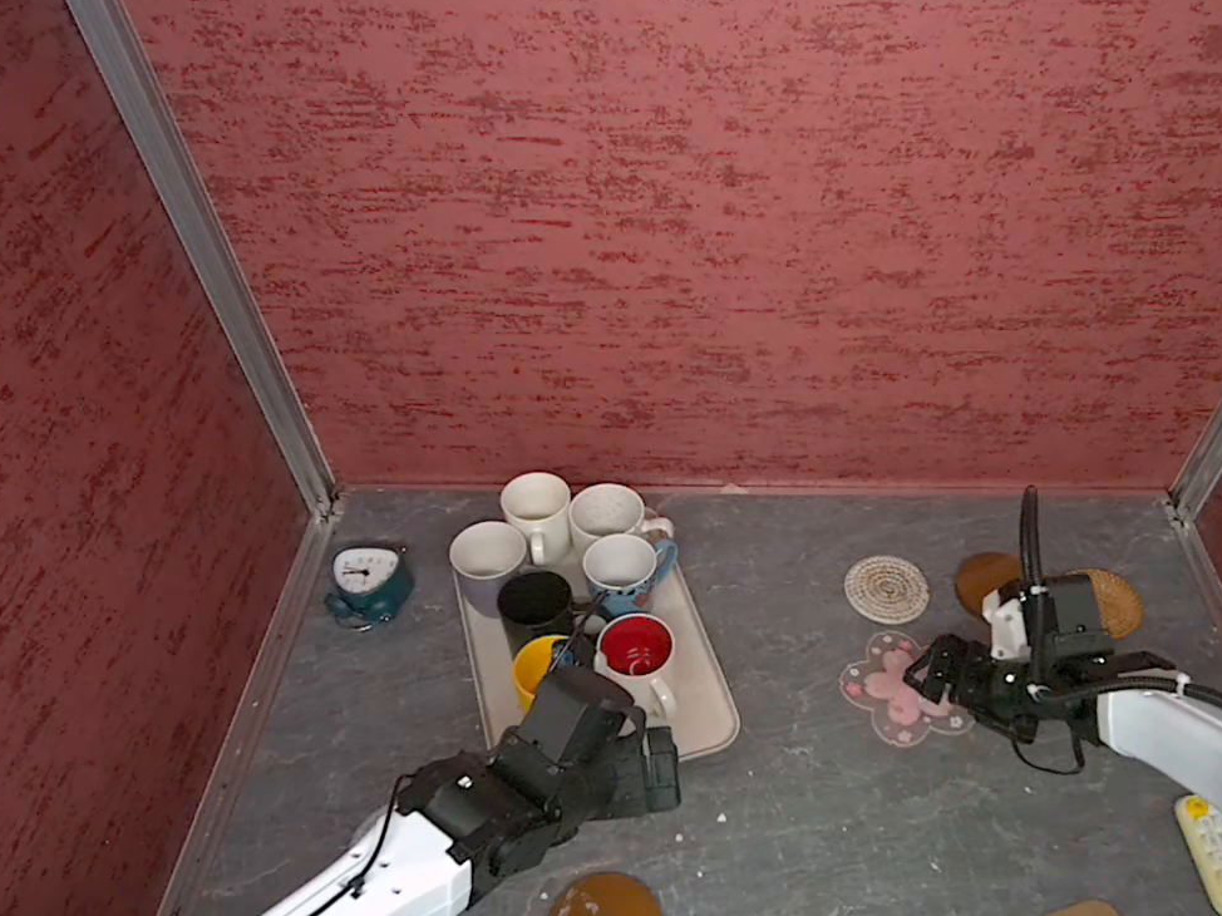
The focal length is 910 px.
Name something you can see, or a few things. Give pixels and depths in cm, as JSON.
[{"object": "white woven round coaster", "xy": [888, 591], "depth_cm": 112.9}, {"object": "white mug", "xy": [600, 511], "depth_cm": 113.2}, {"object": "white mug", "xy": [538, 503], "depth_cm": 112.4}, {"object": "white mug", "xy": [484, 552], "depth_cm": 107.8}]
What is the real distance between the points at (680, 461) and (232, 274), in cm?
56.7
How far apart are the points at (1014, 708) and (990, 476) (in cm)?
50.6
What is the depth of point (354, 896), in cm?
50.0
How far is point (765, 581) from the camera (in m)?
1.151
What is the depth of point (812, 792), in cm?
96.3
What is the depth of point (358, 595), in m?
1.082
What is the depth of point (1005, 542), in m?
1.182
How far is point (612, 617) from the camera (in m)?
1.012
